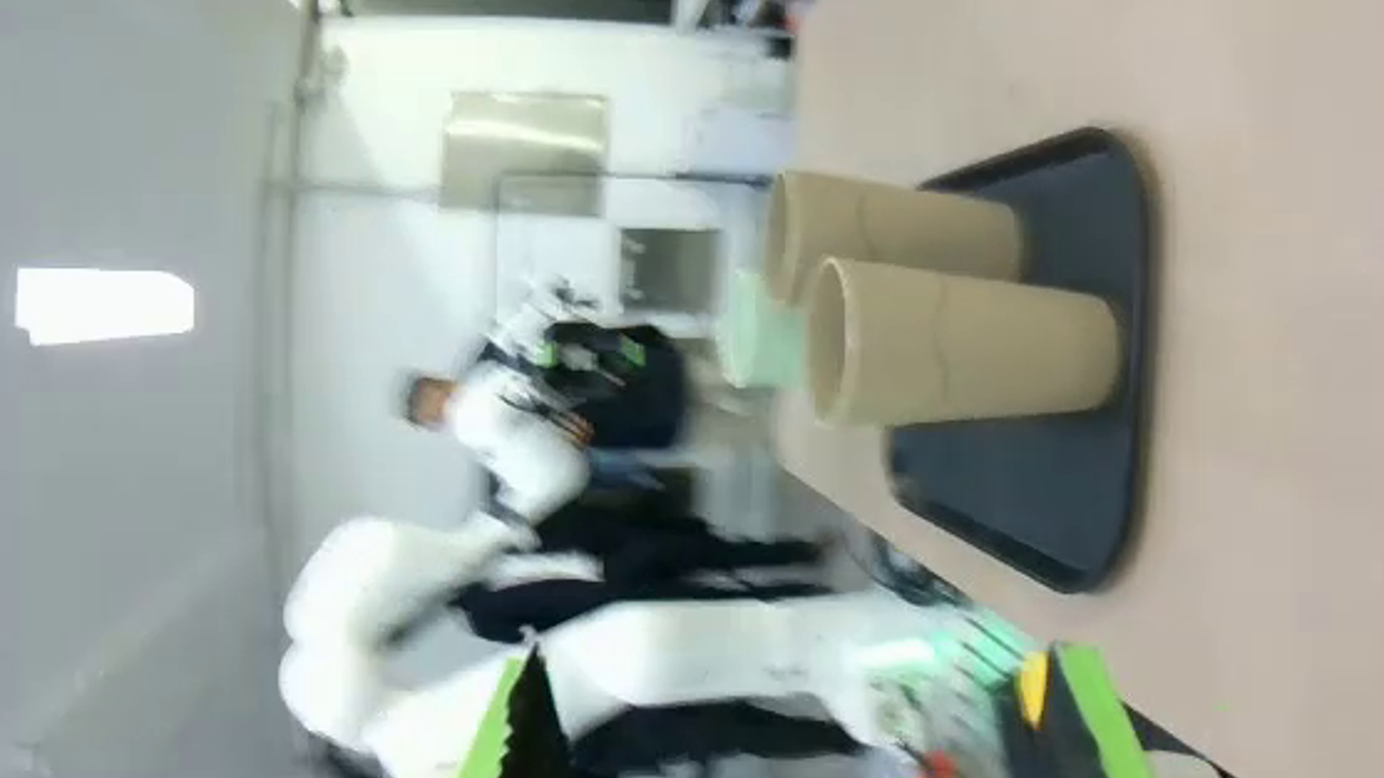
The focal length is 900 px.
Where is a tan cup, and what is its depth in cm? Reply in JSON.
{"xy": [910, 344], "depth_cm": 41.6}
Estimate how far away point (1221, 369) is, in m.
0.384
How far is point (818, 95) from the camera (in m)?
1.012
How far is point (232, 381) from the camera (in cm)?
329.0
